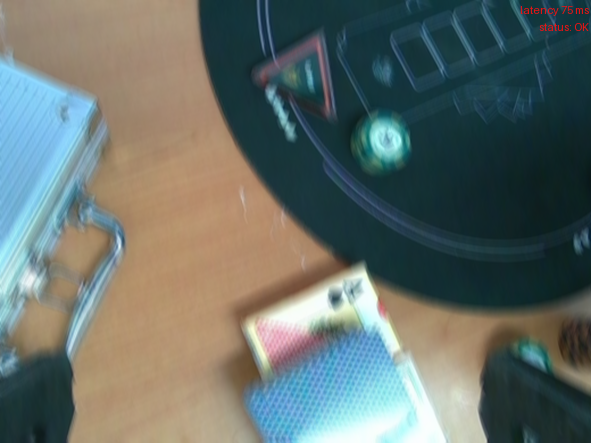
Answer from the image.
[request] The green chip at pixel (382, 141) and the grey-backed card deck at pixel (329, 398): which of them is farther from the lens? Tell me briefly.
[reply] The green chip is the more distant one.
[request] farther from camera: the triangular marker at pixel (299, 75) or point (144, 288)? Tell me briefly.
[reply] The triangular marker at pixel (299, 75) is the farther one.
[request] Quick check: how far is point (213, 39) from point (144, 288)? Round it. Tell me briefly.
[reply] The distance is about 19 centimeters.
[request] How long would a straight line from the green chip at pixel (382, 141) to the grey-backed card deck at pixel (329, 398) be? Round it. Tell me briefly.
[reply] It's about 18 centimeters.
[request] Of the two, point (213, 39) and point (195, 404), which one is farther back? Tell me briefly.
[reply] I'd go with point (213, 39).
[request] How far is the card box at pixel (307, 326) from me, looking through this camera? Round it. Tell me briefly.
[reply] Around 29 centimeters.
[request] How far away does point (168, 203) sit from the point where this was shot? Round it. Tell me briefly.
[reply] Its depth is about 30 centimeters.
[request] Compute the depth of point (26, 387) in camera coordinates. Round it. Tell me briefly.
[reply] Its depth is about 8 centimeters.
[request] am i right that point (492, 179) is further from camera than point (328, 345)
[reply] yes
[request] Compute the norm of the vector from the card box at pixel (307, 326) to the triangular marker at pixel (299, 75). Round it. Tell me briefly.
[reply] ~19 centimeters
